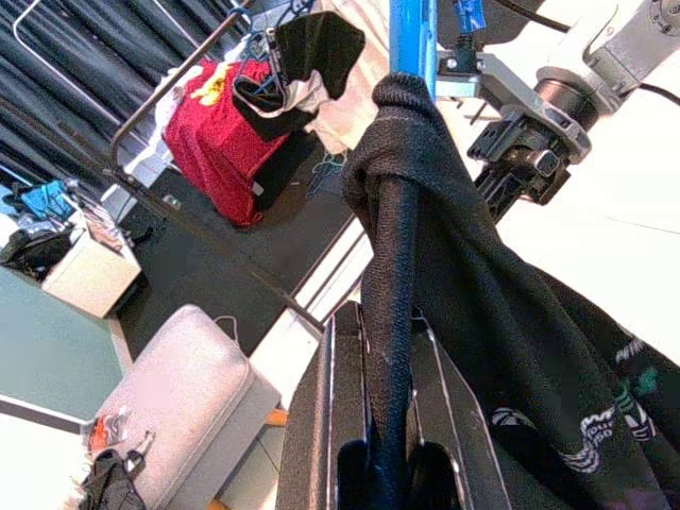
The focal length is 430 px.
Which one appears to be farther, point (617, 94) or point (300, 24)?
point (300, 24)

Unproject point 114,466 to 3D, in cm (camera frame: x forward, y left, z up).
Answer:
(106.8, 57.1, -53.7)

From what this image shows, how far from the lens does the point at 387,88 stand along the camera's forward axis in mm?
97

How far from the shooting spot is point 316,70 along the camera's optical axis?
102.1 centimetres

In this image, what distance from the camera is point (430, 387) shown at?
0.234ft

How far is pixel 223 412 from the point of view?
1080mm

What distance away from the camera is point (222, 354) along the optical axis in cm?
115.7

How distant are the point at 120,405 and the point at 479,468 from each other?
1.461 meters

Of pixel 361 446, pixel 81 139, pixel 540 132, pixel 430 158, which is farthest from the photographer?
pixel 81 139

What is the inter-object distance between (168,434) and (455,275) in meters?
1.176

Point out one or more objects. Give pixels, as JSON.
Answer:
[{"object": "red garment", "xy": [218, 117]}]

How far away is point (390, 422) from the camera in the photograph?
7.0 cm

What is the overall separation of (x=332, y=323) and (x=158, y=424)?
1220 mm

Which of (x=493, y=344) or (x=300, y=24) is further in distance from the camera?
(x=300, y=24)

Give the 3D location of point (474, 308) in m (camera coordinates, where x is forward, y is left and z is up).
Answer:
(0.104, -0.032, -0.014)

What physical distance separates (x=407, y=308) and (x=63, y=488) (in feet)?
4.341

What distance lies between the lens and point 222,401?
3.536ft

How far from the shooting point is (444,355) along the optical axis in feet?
0.255
